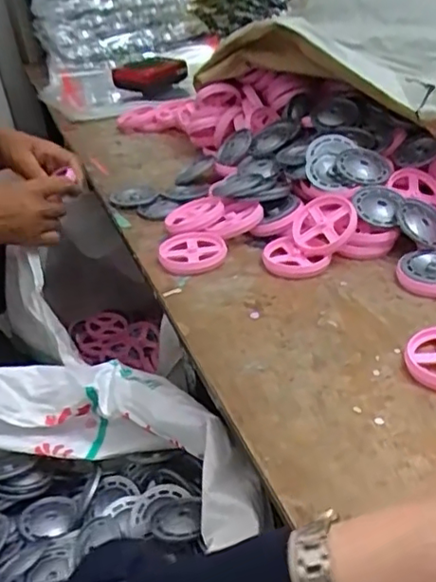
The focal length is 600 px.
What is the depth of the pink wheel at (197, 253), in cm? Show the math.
Endpoints: (157, 257), (227, 249)
True span ≈ 6.8 cm
Span in pixels = √((227 − 157)² + (257 − 249)²) = 70 px
Depth = focal length × true span ÷ span in pixels = 600 × 6.8 ÷ 70 = 58.3 cm
